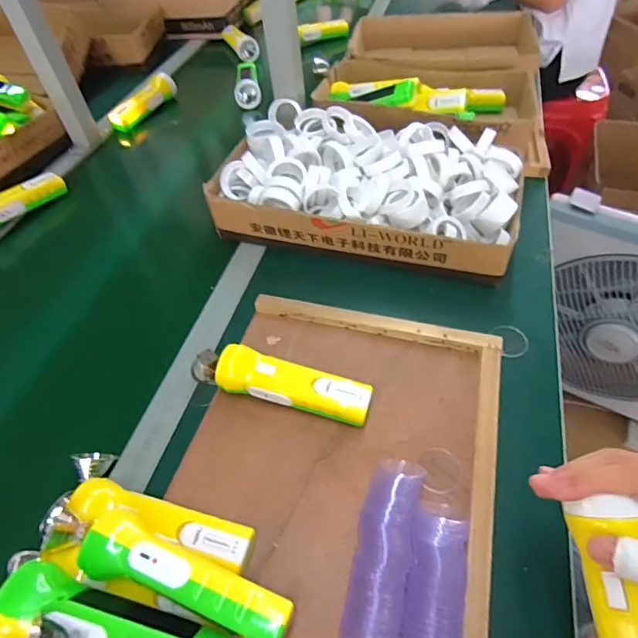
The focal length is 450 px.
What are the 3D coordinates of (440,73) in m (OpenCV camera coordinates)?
(0.236, -0.476, 0.876)

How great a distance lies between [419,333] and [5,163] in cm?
78.2

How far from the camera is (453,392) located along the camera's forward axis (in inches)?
19.38

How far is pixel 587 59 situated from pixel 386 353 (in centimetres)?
120.9

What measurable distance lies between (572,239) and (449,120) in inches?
10.51

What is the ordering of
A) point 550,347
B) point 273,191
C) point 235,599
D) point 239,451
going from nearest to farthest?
point 235,599
point 239,451
point 550,347
point 273,191

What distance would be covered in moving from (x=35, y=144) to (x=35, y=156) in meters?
0.02

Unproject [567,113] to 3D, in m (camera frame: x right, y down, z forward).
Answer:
(0.746, -0.616, 1.355)

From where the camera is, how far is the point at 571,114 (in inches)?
53.31

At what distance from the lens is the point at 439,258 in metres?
0.57

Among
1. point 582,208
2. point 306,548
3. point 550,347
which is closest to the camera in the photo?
point 306,548

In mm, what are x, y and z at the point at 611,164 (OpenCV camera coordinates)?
(846, -446, 1305)

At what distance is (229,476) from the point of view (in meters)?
0.45

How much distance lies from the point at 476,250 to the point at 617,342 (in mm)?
376

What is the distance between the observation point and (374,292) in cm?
63.5

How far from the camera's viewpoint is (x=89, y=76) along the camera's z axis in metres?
1.07

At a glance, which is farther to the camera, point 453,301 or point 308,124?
point 308,124

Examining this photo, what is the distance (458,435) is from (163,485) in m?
0.30

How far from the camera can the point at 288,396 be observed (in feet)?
1.52

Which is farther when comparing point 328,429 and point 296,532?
point 328,429

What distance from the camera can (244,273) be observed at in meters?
0.63

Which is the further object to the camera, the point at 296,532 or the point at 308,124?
the point at 308,124

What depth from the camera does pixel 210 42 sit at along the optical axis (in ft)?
3.94
